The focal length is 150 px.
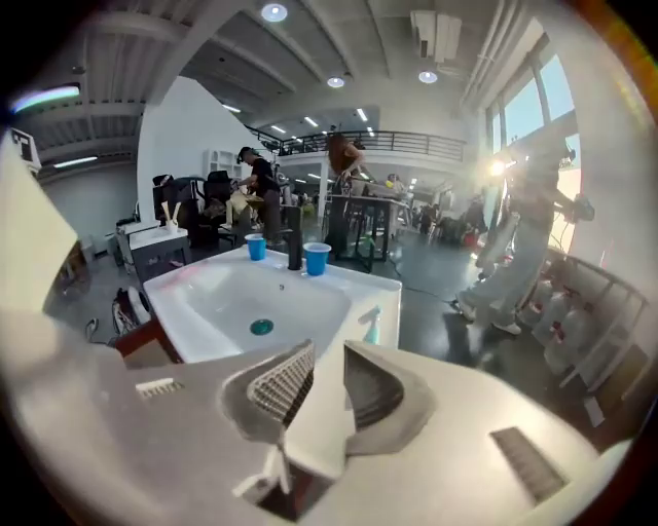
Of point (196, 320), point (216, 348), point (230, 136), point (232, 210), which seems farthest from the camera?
point (230, 136)

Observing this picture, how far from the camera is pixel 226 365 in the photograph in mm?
60

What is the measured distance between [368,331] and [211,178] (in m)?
2.90

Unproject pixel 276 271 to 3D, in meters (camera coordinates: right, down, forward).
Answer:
(-0.160, 0.023, 0.435)

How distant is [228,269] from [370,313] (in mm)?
411

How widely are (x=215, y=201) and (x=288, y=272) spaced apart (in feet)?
7.87

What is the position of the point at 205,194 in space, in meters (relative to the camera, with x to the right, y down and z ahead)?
(-1.938, -1.067, 1.878)

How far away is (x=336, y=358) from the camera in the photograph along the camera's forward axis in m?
0.20

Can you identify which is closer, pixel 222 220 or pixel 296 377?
pixel 296 377

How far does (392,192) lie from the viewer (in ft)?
3.94

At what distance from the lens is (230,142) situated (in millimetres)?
2806

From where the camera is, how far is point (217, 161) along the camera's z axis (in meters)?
2.70

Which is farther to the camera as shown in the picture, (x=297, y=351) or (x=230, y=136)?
(x=230, y=136)

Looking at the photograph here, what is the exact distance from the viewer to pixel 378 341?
226 millimetres

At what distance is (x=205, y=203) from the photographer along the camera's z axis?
1934 mm

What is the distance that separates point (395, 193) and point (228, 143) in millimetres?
4134

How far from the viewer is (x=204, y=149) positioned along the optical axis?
7.608ft
